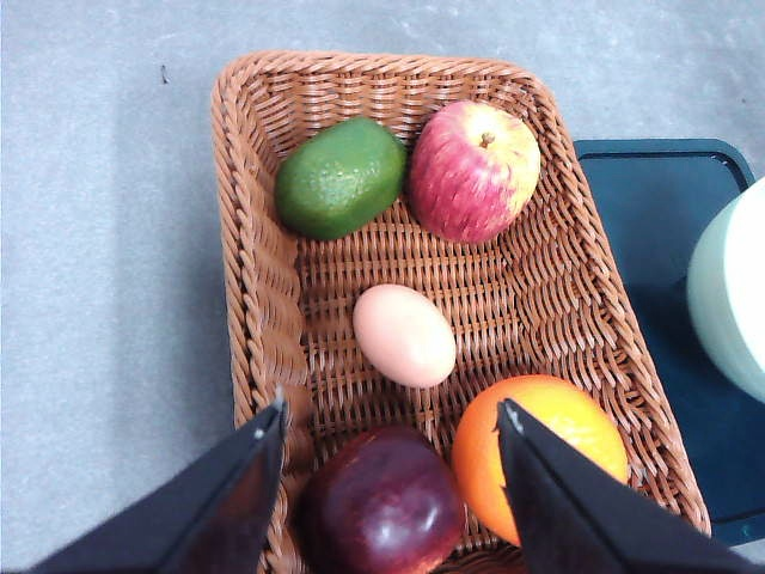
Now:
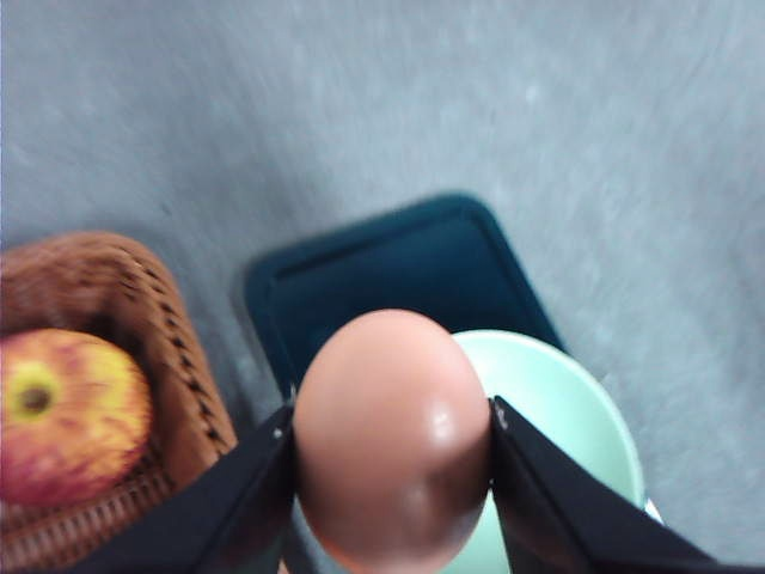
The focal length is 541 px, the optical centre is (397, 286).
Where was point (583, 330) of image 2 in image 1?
out of view
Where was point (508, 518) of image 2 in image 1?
on the gripper
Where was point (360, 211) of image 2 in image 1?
[639, 134]
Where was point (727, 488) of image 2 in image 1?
out of view
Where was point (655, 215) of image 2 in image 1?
out of view
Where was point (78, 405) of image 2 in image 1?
[521, 146]
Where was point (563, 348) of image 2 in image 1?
out of view
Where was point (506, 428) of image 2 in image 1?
on the gripper
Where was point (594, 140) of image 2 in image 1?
out of view
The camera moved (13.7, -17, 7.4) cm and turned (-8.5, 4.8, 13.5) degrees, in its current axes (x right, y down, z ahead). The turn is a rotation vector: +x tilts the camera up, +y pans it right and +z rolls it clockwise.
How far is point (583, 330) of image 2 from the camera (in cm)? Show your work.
Same point in image 1: out of view, so can't triangulate
Depth by eye ≈ 34.5 cm
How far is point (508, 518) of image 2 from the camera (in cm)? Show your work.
Same point in image 1: it moves with the camera, so can't triangulate
Depth by eye ≈ 10.3 cm
